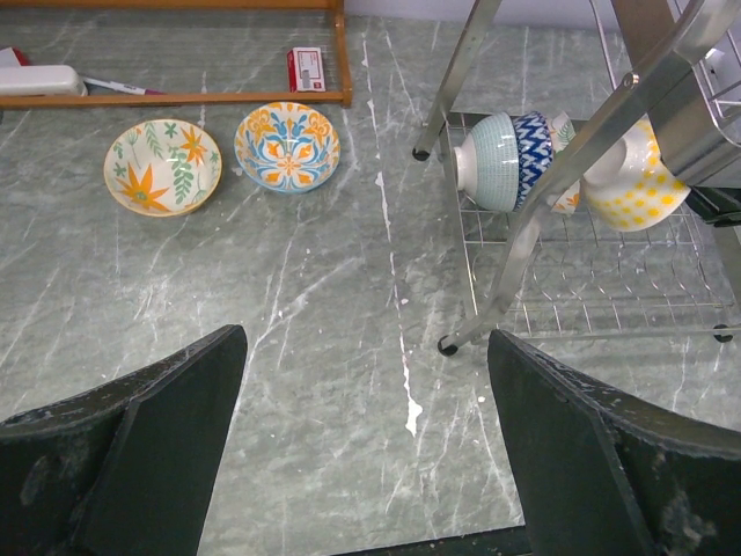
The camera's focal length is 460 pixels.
[request] Which side, left or right, should the arm veer to deliberately nudge the yellow dotted bowl at (629, 188)?
[1] right [2] left
[reply] [1]
[request] Should a stitched panorama frame go on the left or right edge to reveal more space on the side of the gripper opposite the rack leg at (467, 51)?
[1] left [2] right
[reply] [1]
